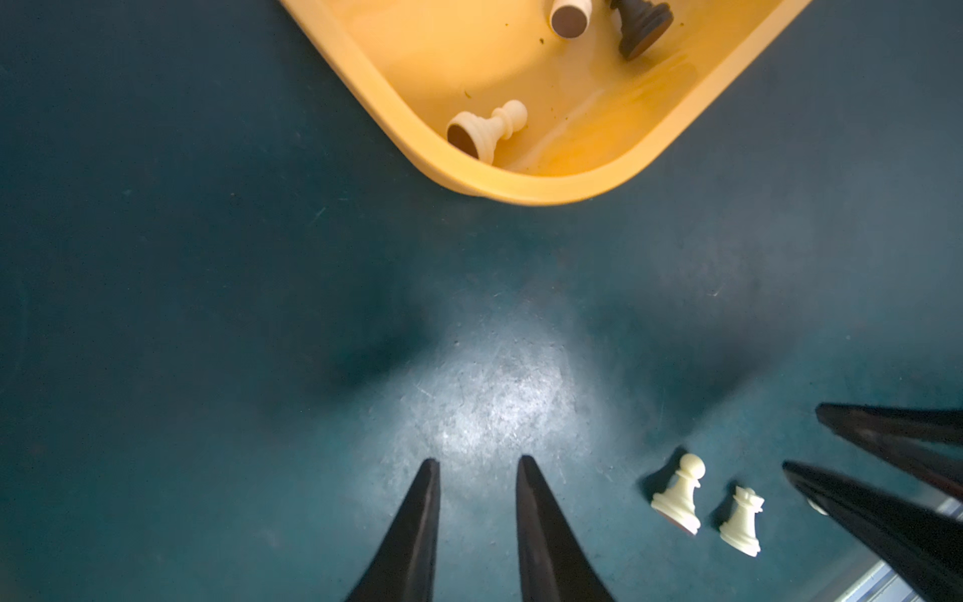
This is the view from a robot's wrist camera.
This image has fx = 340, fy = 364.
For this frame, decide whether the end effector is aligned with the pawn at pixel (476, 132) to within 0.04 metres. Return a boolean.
False

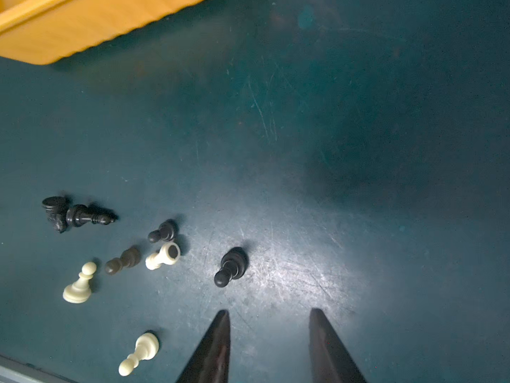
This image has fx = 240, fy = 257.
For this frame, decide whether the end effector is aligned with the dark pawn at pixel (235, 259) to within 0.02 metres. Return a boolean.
False

